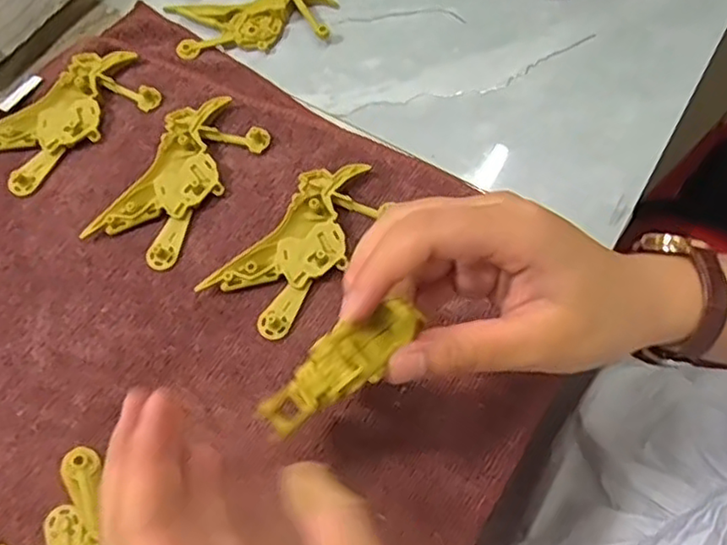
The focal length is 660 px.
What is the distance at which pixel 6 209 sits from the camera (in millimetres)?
370

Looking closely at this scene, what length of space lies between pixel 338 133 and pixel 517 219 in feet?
0.581

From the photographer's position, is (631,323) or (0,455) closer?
(631,323)

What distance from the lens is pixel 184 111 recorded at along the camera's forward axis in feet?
1.227

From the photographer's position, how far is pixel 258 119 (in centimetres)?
38.0

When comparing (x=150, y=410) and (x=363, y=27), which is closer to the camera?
(x=150, y=410)

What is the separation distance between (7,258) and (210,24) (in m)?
0.180

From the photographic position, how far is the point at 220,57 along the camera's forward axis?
404 mm

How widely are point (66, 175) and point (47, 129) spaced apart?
28 millimetres

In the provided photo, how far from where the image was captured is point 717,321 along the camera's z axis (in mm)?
261

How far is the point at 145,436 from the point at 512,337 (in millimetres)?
127

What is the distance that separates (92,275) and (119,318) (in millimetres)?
29

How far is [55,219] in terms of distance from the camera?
1.203 feet

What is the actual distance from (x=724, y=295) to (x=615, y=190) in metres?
0.107

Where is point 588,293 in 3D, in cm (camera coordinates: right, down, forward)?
(8.2, 0.8, 23.8)

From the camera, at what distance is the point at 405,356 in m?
0.235

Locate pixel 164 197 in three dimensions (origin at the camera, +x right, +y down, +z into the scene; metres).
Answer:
(-0.107, -0.040, 0.360)

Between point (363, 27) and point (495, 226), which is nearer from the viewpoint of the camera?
point (495, 226)

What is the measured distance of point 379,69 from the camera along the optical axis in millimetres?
401

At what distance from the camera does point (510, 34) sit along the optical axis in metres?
0.404

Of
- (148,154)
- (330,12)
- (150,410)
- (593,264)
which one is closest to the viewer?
(150,410)

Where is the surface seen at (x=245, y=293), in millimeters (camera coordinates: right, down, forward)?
(-60, 11, 344)

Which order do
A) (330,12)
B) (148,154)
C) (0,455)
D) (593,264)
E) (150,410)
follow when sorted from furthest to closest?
1. (330,12)
2. (148,154)
3. (0,455)
4. (593,264)
5. (150,410)
